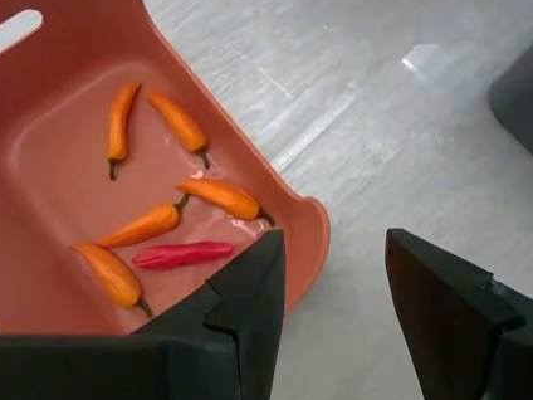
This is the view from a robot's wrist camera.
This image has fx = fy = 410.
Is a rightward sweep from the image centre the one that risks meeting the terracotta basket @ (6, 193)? no
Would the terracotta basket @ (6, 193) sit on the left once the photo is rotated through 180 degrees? no
